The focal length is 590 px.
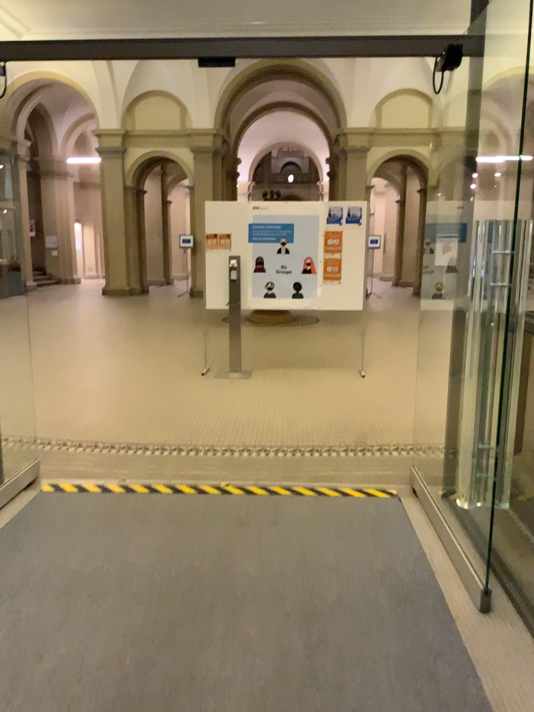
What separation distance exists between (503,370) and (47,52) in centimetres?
277

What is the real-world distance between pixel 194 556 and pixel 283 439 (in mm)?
1787

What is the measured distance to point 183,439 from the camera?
448 centimetres

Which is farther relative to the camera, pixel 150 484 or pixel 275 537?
pixel 150 484

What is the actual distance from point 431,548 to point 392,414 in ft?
7.22

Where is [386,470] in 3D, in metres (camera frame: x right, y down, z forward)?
(0.79, 0.80, 3.88)

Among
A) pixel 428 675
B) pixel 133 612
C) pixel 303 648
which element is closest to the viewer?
pixel 428 675

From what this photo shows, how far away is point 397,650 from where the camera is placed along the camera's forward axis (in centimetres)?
212

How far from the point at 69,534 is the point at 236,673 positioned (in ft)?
4.39

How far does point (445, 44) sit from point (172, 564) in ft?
9.55

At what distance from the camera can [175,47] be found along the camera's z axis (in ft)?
10.1

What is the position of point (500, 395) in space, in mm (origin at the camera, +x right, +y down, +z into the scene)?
(907, 181, 2279)

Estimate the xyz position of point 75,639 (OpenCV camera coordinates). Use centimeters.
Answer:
(-70, 108, 218)

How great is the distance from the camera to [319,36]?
3.03m

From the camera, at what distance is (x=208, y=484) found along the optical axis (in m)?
3.65

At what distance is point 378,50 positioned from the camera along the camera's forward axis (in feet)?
9.99

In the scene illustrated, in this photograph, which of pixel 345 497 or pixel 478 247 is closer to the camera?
pixel 478 247

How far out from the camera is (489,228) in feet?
7.03

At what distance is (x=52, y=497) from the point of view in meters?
3.42

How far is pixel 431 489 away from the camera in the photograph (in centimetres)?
353

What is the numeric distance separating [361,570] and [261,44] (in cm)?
264

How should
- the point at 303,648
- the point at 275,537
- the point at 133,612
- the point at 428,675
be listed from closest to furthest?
the point at 428,675 → the point at 303,648 → the point at 133,612 → the point at 275,537

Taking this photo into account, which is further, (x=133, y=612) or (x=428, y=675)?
(x=133, y=612)
